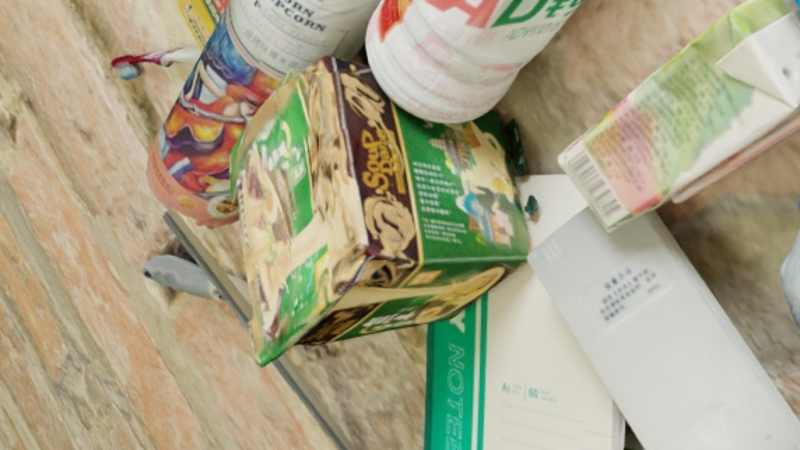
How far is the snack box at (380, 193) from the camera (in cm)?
60.3
